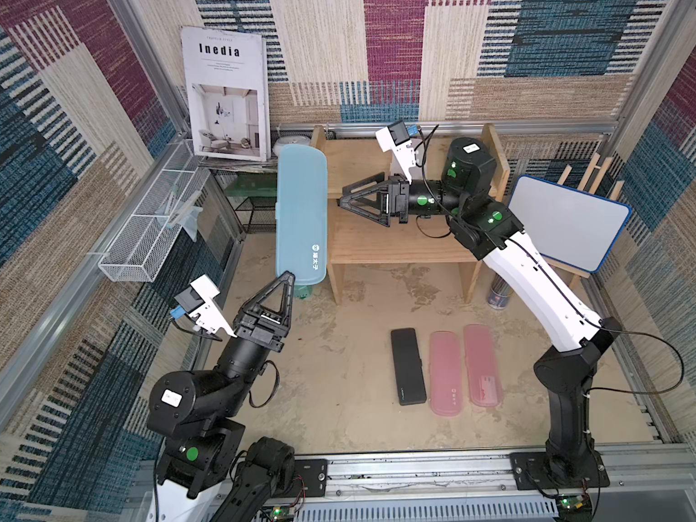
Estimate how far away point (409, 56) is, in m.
0.828
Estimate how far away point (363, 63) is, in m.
0.838
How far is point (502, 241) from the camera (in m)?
0.502
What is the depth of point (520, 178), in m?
0.994
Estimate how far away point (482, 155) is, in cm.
48.4
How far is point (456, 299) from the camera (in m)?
1.044
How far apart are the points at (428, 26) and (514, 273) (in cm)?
61.8
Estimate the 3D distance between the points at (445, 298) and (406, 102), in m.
0.566
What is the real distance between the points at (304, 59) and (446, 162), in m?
0.558
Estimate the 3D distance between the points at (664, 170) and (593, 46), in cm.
34.2
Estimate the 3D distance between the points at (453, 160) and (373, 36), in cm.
50.5
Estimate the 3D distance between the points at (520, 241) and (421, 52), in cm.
57.5
